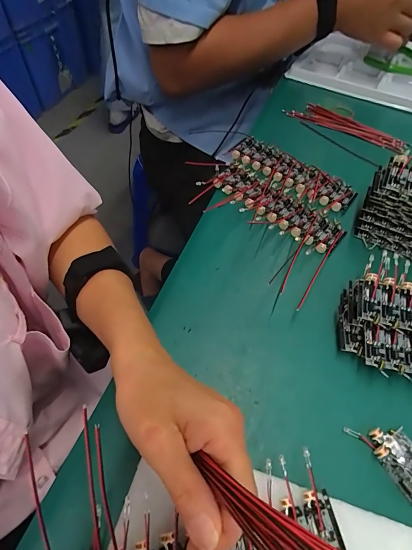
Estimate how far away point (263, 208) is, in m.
0.36
